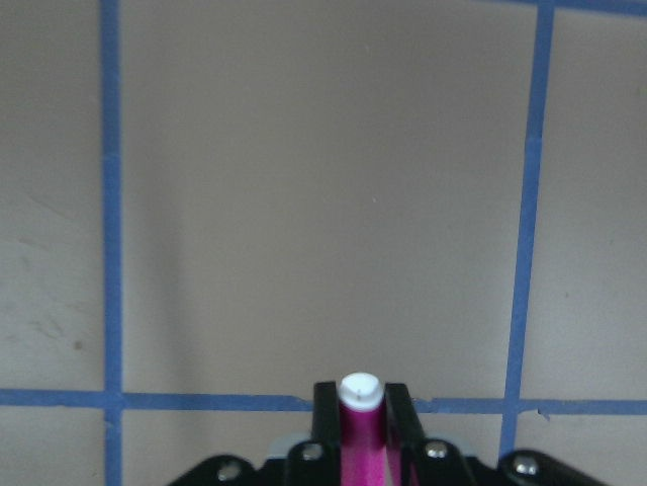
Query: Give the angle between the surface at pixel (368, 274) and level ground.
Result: about 0 deg
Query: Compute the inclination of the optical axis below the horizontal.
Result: about 81 deg
